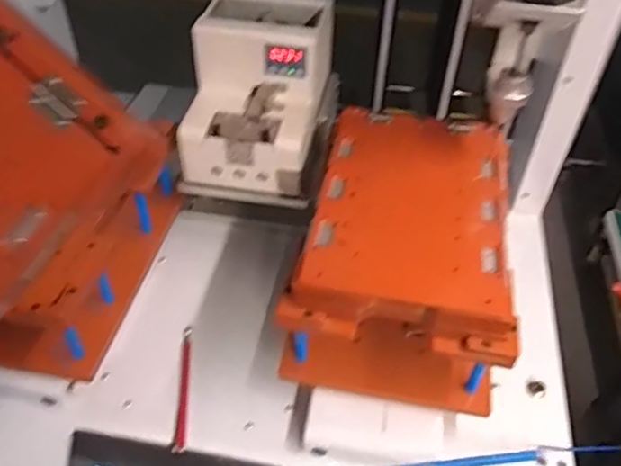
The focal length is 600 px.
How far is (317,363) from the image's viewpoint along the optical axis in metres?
0.55

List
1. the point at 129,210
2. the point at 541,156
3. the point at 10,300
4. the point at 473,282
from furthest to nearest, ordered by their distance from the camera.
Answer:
the point at 541,156
the point at 129,210
the point at 473,282
the point at 10,300

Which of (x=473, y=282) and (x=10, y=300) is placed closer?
(x=10, y=300)

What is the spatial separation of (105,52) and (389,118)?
1.56m

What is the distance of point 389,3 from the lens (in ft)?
4.53

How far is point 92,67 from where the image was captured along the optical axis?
193.7 cm

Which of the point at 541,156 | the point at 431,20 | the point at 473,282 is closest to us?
the point at 473,282

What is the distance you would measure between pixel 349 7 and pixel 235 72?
113.2 cm

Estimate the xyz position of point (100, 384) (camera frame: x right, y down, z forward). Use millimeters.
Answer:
(-204, 147, 579)

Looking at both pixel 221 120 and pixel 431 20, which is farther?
pixel 431 20

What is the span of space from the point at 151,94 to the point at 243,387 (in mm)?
509

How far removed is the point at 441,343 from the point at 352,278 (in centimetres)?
8.6

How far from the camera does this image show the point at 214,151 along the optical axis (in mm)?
612

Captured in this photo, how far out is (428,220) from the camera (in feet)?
1.68

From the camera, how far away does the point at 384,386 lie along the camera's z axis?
55.3 cm

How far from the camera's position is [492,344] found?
45.9 centimetres

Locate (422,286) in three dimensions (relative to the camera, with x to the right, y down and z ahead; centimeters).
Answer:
(8.8, 4.2, 47.0)

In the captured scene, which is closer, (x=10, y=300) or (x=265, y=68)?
(x=10, y=300)

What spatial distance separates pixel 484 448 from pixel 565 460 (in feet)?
0.24

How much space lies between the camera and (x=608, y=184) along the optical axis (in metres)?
1.43

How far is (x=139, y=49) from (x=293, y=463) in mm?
1705

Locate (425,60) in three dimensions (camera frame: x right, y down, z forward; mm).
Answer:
(347, -520, 1802)

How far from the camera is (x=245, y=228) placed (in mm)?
739
